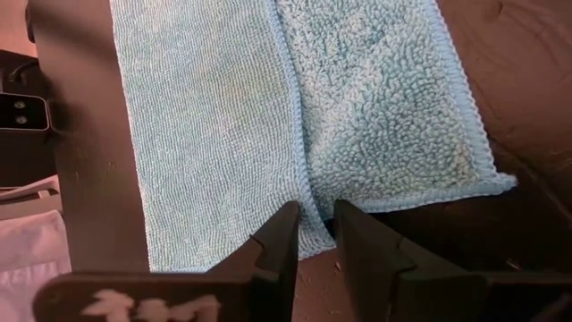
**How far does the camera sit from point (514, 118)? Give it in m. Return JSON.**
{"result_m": 0.077}

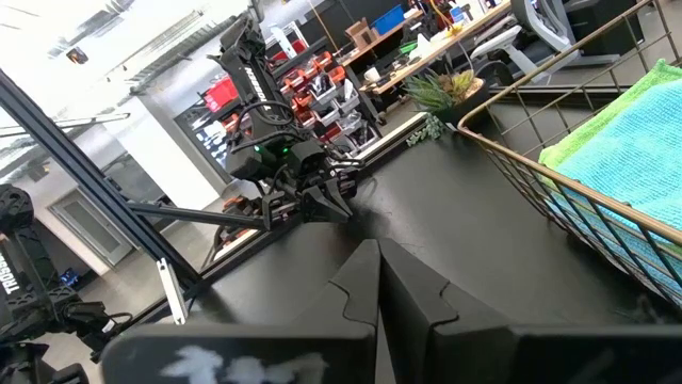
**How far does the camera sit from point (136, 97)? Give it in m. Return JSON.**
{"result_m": 4.931}

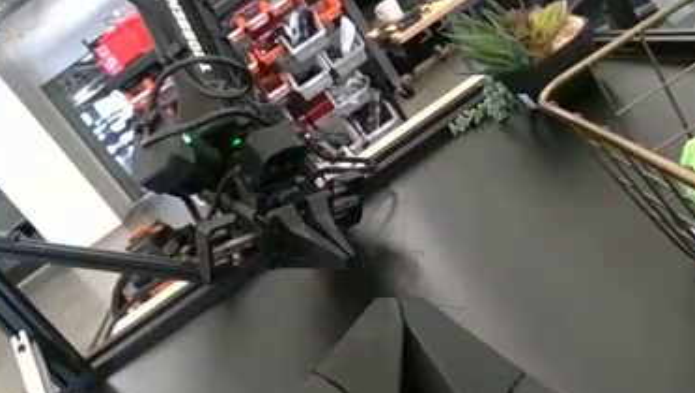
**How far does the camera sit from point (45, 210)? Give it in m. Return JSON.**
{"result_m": 5.280}

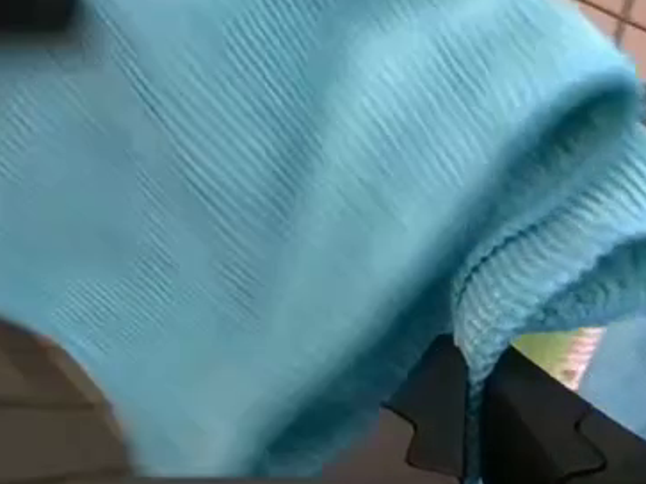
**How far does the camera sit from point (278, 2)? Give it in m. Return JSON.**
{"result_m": 0.108}

